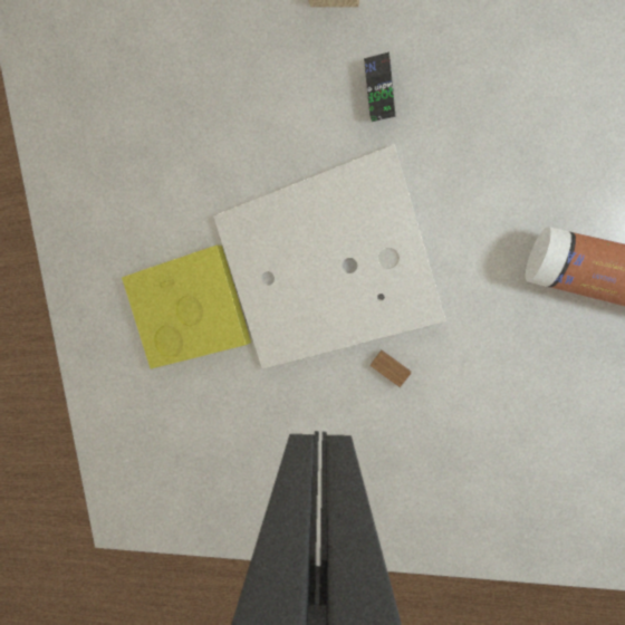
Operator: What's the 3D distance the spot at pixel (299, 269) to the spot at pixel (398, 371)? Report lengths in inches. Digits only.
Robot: 6
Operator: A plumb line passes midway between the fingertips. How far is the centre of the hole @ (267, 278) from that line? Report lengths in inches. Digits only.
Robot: 5
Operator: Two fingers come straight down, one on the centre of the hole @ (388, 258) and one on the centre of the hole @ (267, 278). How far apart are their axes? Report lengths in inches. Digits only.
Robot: 5
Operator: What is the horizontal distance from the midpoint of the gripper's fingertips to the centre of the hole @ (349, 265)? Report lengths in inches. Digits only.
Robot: 2
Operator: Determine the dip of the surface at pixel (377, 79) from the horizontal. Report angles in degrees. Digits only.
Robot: 0
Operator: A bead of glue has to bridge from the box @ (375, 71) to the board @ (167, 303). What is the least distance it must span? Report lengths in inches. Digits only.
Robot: 8
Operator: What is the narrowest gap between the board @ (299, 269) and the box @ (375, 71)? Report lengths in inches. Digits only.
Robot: 1
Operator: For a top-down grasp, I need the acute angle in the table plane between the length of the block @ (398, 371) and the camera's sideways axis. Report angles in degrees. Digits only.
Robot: 34
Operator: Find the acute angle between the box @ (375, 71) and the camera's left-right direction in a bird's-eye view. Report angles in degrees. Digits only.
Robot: 83
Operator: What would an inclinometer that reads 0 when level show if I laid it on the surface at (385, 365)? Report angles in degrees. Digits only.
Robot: 1
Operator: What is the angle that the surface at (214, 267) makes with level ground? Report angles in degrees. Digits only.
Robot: 0
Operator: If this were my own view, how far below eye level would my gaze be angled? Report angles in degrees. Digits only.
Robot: 73
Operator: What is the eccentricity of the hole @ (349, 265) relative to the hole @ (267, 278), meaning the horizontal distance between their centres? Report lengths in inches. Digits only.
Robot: 3
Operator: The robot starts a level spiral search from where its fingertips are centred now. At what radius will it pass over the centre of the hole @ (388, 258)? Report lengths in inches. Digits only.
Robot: 2
